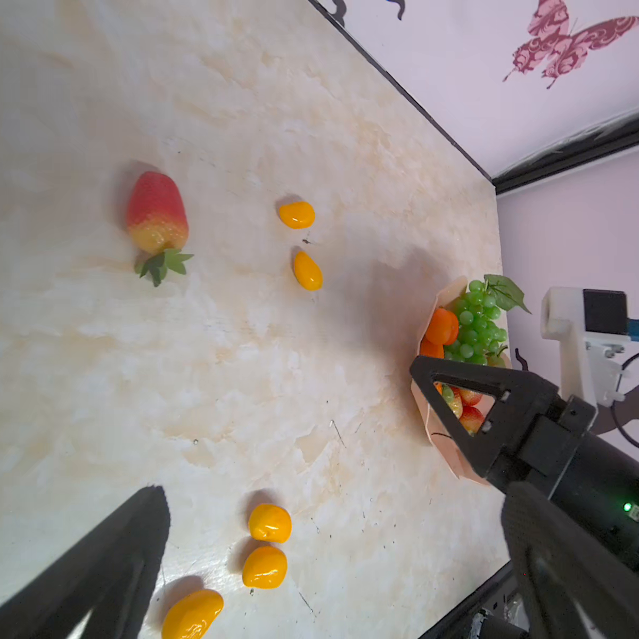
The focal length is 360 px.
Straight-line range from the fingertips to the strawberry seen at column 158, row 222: 21.1 centimeters.
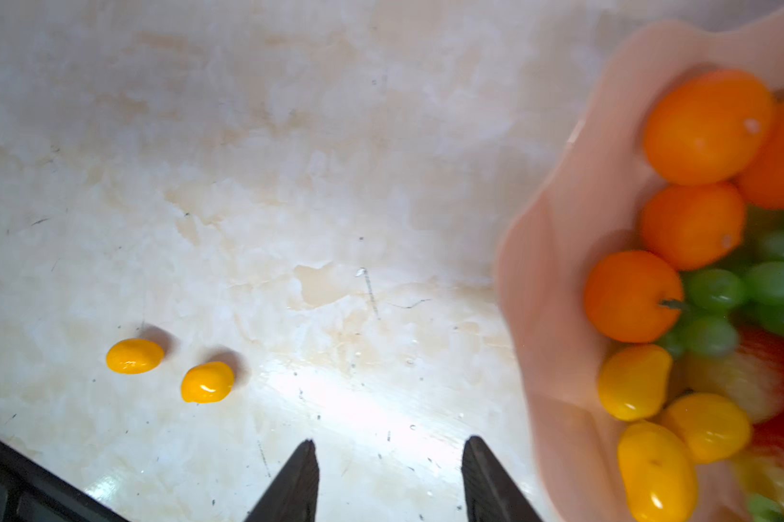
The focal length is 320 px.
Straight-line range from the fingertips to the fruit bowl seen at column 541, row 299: 11.0 centimeters.
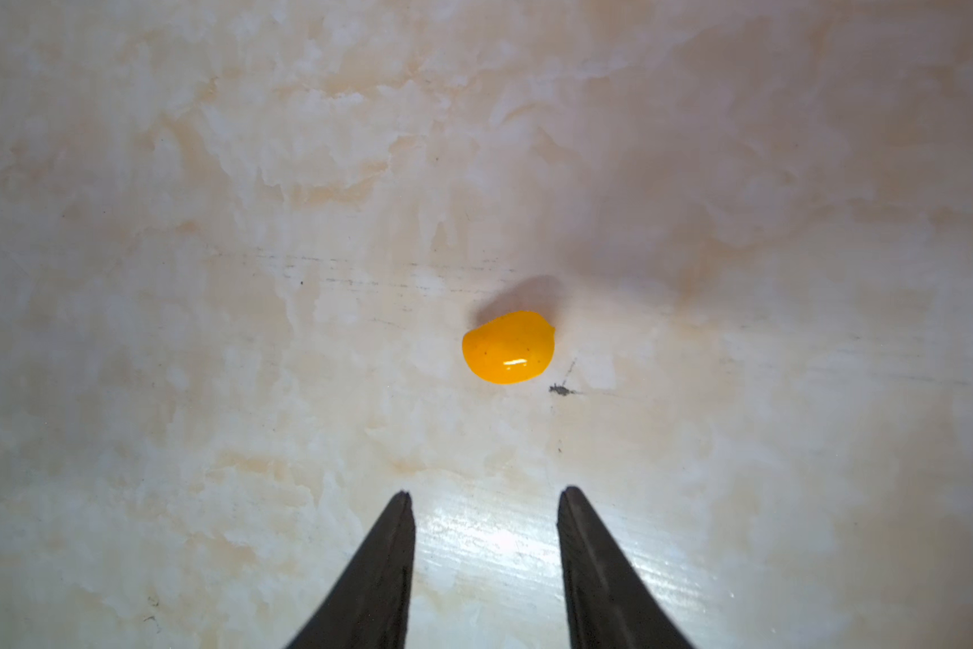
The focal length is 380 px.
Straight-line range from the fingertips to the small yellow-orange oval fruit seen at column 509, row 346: 6.3 centimeters.
